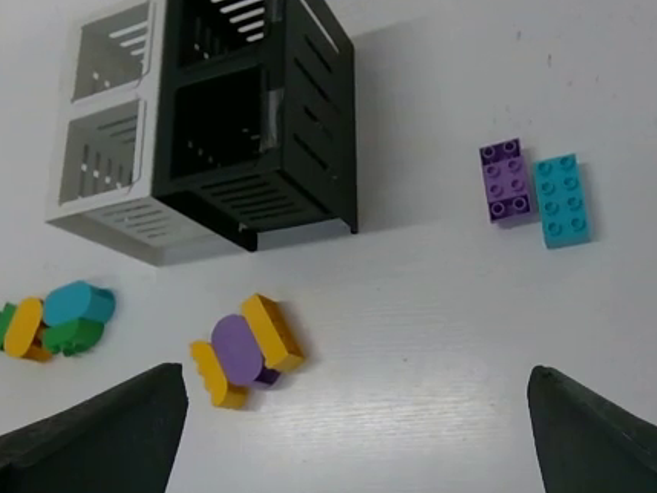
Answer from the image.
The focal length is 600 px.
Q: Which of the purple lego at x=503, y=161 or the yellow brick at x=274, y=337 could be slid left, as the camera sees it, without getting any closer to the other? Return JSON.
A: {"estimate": "the yellow brick"}
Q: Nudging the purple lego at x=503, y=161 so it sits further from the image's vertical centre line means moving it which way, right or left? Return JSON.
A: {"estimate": "right"}
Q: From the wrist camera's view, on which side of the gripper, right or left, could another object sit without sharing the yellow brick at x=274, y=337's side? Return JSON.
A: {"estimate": "right"}
